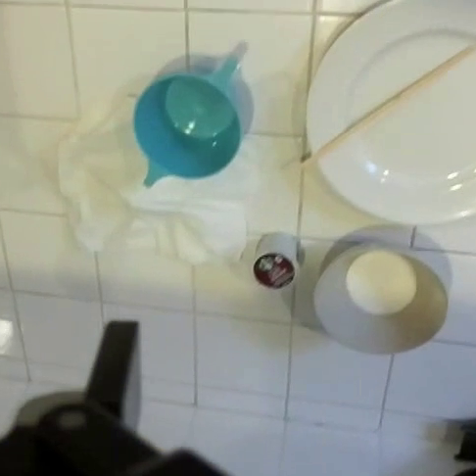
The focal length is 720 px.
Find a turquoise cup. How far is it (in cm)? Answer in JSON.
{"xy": [190, 125], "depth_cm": 68.0}
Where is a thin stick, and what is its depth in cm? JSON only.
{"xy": [455, 59], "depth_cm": 59.3}
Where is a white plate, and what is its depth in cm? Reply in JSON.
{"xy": [438, 162], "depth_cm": 64.6}
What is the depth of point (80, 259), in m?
0.82
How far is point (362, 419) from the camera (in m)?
0.85
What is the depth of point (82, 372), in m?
0.93
